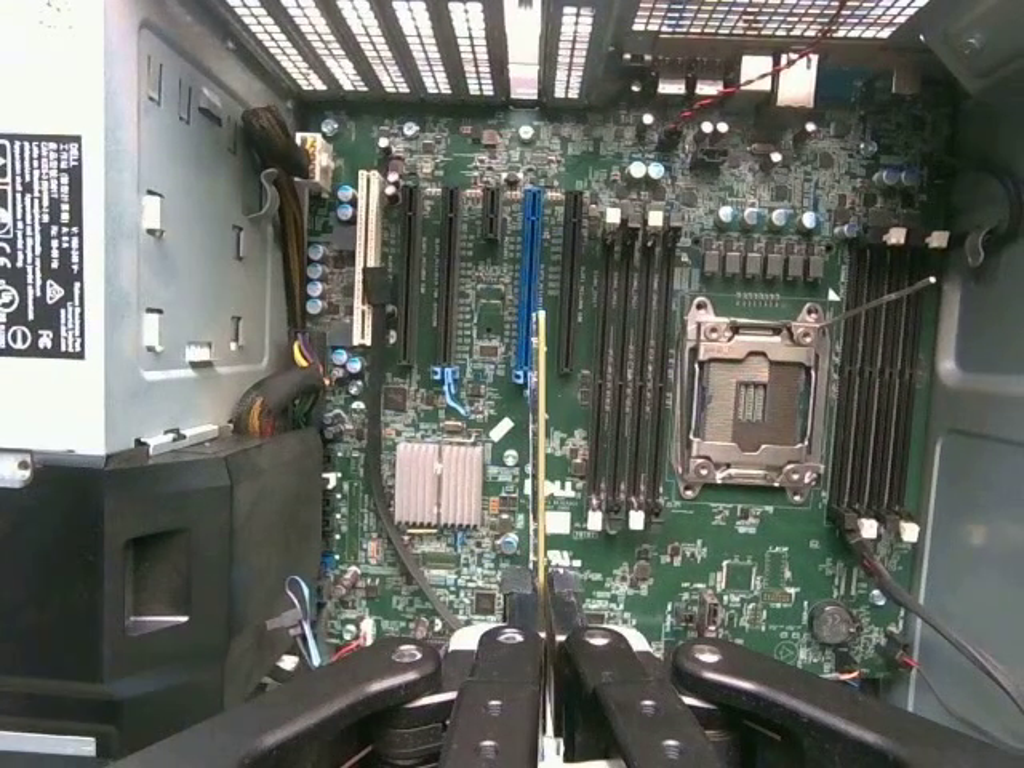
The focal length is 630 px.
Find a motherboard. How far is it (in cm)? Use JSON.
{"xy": [648, 260], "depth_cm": 31.7}
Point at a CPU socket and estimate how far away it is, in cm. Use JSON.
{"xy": [752, 376], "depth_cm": 31.8}
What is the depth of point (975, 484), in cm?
28.8
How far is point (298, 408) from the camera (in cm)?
30.1
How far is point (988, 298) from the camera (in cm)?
29.0
